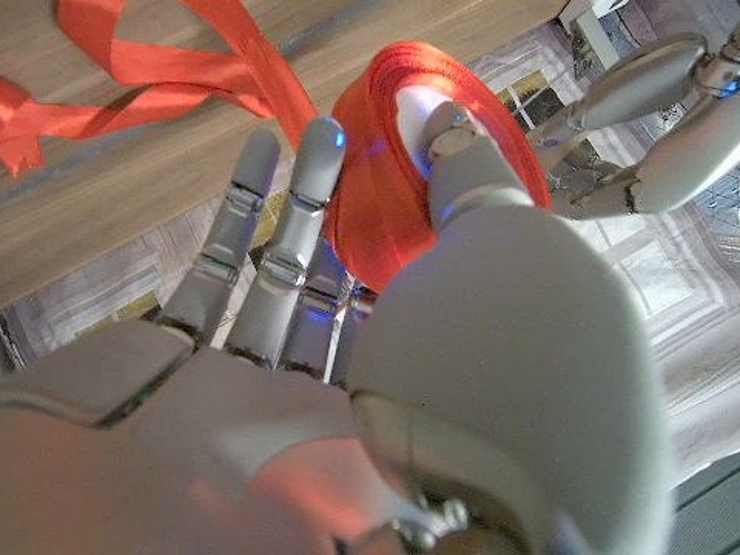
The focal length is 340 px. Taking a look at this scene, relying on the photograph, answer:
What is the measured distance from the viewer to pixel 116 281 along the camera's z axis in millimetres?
611

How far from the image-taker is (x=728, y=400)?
70.9 cm

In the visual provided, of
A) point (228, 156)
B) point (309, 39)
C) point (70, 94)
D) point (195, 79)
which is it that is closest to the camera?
point (70, 94)

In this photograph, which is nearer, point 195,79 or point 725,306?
point 195,79

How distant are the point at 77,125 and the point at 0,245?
25.4cm

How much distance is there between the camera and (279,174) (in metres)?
0.67

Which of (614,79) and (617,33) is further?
(617,33)

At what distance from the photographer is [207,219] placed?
2.112ft

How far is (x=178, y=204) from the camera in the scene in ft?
1.94

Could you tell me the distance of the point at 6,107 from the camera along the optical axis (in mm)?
257

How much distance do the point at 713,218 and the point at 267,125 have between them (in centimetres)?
85.4

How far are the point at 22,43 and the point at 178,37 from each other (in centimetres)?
12.7

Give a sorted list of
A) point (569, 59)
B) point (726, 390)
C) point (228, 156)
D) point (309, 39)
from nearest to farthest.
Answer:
1. point (309, 39)
2. point (228, 156)
3. point (726, 390)
4. point (569, 59)

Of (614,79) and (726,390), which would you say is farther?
(726,390)

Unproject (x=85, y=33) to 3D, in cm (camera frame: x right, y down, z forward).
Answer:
(-23.4, -18.6, 26.2)

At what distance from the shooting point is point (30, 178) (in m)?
0.36

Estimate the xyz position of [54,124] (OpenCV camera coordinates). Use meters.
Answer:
(-0.325, -0.146, 0.321)

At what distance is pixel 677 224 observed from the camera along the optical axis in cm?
74.1

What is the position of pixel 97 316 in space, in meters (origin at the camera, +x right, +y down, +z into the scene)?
(-0.524, 0.070, 0.599)

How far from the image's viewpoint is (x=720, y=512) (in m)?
0.95

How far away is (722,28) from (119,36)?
109.0 cm

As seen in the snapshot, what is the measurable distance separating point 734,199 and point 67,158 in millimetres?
1123

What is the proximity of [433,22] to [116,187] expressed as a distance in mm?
534
